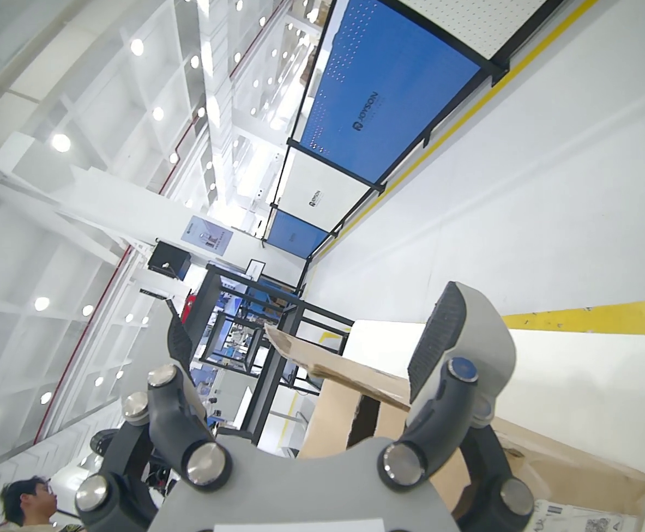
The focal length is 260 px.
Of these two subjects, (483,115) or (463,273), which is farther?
(483,115)

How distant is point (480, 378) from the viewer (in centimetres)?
7.4

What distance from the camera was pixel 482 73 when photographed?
171.2cm

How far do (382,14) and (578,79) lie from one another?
1156mm

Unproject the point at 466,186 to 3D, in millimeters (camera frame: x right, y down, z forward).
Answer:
(839, -447, 1567)

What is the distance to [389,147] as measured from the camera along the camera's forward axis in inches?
97.82

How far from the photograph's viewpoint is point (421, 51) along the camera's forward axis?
5.597 feet

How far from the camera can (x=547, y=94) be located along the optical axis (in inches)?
47.70

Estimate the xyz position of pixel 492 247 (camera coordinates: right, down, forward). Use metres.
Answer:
(0.767, -0.071, 1.207)

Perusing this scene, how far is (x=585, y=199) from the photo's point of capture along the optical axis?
0.88 m

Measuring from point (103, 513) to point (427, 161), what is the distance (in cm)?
249.2

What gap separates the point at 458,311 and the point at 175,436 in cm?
8.6

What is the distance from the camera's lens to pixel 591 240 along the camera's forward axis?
2.690 feet

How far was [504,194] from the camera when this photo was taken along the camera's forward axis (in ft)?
4.12

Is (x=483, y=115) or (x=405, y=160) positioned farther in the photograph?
(x=405, y=160)

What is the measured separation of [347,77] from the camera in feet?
6.54

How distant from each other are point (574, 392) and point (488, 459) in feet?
0.85

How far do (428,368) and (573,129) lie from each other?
146.3cm

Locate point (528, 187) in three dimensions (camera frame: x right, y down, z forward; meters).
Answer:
(0.889, -0.332, 1.136)

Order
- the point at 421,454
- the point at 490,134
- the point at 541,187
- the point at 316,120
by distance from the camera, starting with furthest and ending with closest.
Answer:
the point at 316,120 > the point at 490,134 > the point at 541,187 > the point at 421,454

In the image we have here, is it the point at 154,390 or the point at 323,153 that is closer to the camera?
the point at 154,390

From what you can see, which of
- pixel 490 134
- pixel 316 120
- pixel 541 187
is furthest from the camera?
pixel 316 120

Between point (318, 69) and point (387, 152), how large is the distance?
0.95 m
